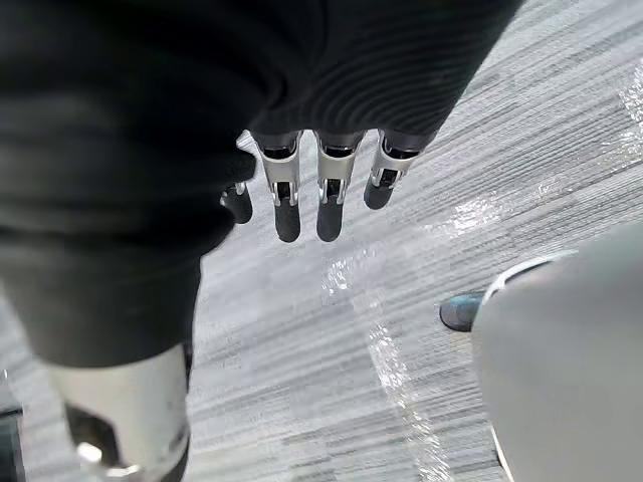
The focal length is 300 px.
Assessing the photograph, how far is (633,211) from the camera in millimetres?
451

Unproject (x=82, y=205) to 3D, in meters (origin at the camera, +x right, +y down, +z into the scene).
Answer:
(-0.031, -0.006, 0.040)

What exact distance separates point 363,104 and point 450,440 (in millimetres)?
598

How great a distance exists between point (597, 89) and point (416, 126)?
0.642 meters

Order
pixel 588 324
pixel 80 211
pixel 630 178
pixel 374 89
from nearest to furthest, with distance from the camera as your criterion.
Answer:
pixel 80 211 < pixel 374 89 < pixel 588 324 < pixel 630 178

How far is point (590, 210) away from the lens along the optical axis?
472mm

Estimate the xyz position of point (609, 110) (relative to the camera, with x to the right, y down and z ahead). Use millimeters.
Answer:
(477, -227, 478)

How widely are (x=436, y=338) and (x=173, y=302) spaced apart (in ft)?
1.808

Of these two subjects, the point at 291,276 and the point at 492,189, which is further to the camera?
the point at 291,276

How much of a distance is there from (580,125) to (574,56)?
12.4 cm

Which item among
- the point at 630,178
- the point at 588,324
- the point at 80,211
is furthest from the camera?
the point at 630,178

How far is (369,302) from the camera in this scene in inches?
22.77

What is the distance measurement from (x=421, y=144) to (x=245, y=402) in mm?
690

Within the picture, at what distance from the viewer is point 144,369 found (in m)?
0.052

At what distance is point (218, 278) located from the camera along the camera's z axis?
0.726m

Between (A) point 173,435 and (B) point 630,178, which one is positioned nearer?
(A) point 173,435

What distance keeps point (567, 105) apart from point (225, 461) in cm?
94.8

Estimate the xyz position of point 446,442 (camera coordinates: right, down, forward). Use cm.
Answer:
(22.3, 31.8, 50.5)

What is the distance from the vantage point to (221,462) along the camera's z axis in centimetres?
66.8

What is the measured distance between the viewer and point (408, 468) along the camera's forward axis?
1.715 ft

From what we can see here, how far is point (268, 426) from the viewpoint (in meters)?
0.632

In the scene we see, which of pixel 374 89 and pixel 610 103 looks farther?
pixel 610 103

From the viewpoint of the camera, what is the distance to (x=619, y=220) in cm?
45.9
